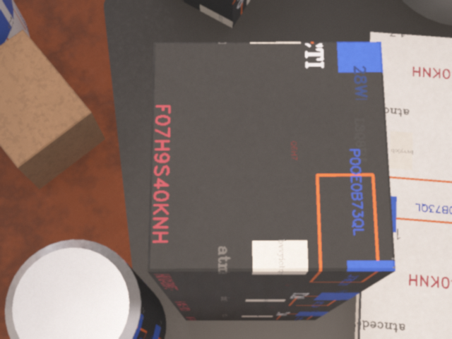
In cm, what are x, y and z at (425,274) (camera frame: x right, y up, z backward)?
(10.9, -5.7, -40.5)

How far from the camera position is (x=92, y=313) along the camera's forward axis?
0.937 ft

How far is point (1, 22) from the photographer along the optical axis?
0.41 meters

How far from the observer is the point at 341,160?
0.734ft

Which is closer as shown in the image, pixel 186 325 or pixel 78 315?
pixel 78 315

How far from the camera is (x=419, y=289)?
1.321 feet

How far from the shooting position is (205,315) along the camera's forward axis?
1.238ft

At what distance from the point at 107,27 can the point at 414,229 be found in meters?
0.22

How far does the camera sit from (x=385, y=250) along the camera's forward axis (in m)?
0.22

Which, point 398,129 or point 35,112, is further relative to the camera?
point 398,129

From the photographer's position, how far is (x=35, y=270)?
29.0 cm

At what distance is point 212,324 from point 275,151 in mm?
214

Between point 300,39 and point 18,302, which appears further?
point 300,39

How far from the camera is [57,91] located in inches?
15.82

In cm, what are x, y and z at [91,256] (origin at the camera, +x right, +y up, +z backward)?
(-5.3, -3.4, -29.1)

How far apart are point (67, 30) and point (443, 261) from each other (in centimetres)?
26.4

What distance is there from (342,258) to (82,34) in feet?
0.98
